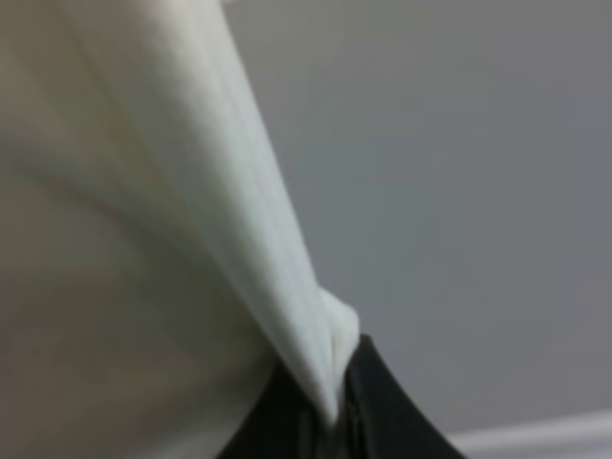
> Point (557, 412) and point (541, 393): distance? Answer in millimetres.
6mm
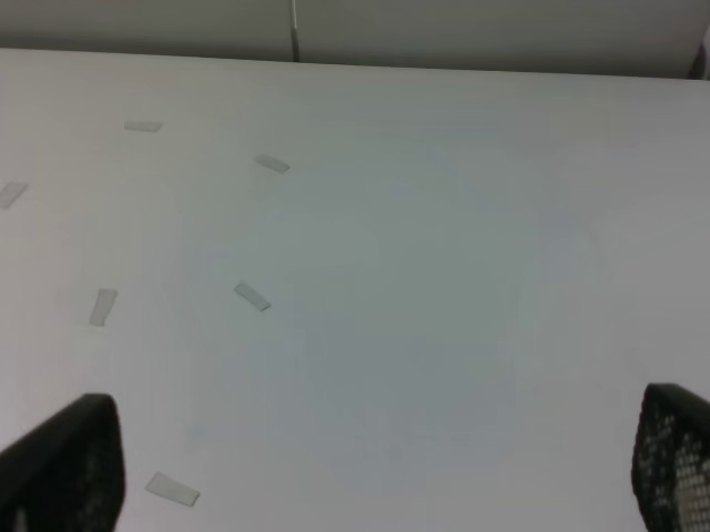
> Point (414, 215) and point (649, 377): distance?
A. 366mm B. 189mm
B. 189mm
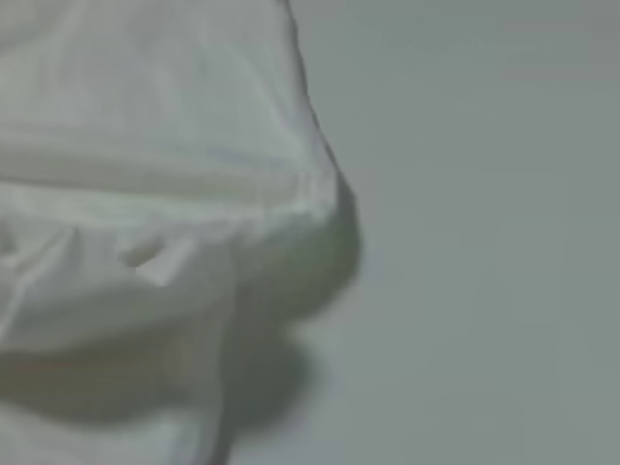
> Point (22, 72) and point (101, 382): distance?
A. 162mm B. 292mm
A. 162mm
